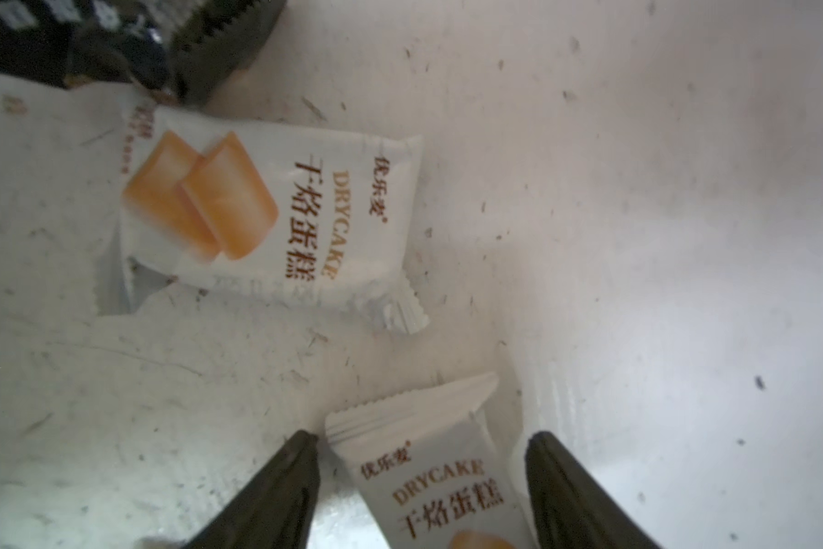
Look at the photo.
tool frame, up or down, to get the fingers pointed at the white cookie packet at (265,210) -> Shift up.
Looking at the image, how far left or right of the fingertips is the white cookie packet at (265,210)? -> Estimate: 4.1 cm left.
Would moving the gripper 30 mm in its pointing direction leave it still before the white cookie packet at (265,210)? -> no
